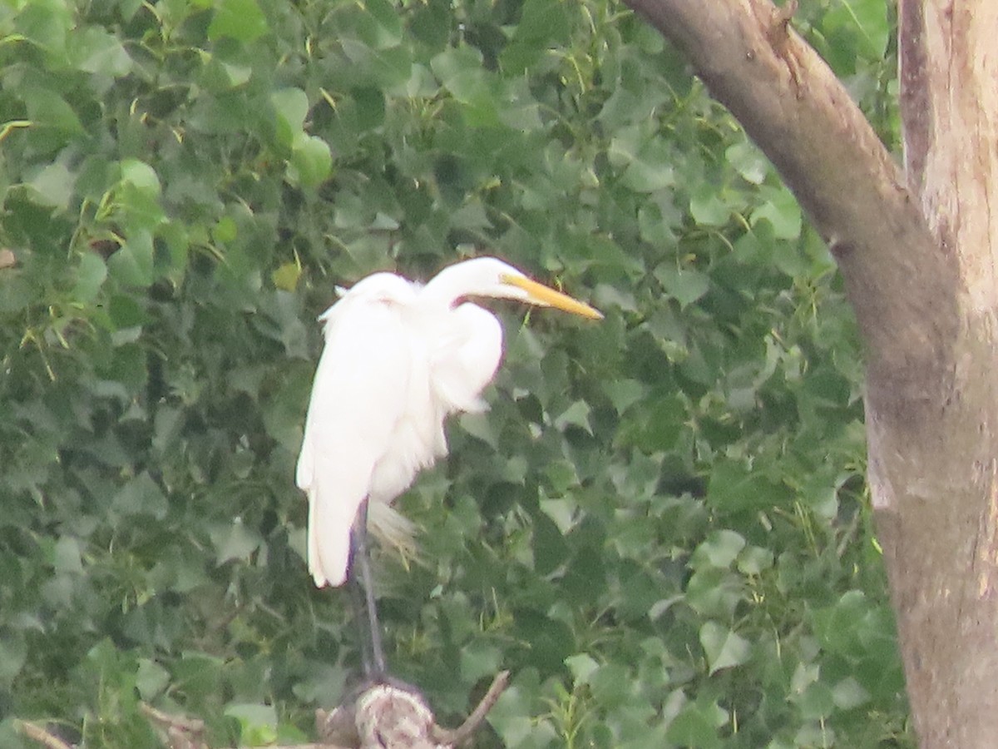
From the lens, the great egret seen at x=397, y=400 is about 2.73m away.
